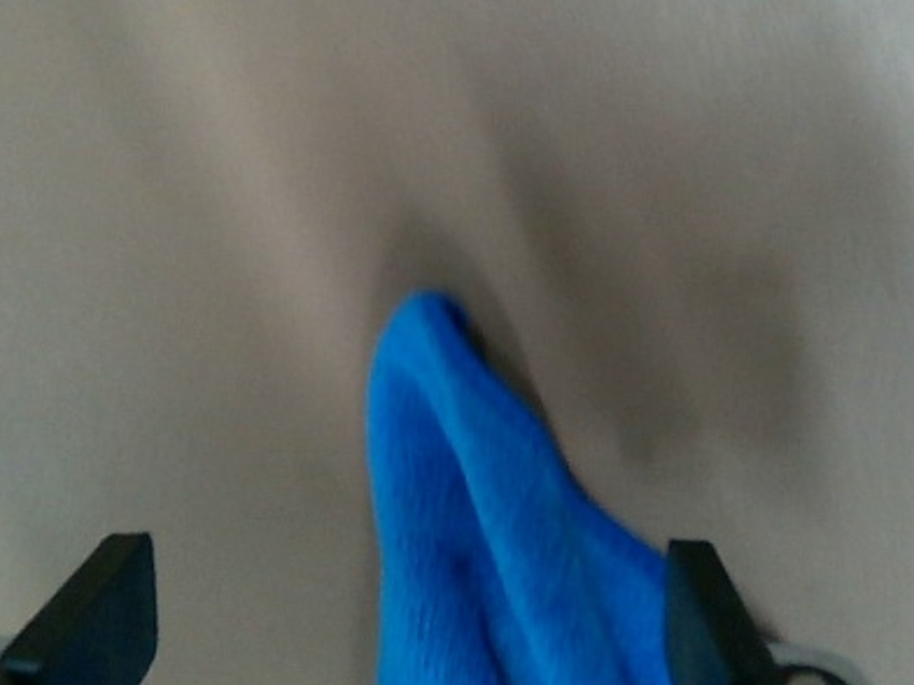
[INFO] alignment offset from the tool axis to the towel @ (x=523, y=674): 2.1 centimetres to the right and 4.0 centimetres down
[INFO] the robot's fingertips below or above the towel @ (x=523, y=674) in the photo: above
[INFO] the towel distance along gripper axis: 2.7 centimetres
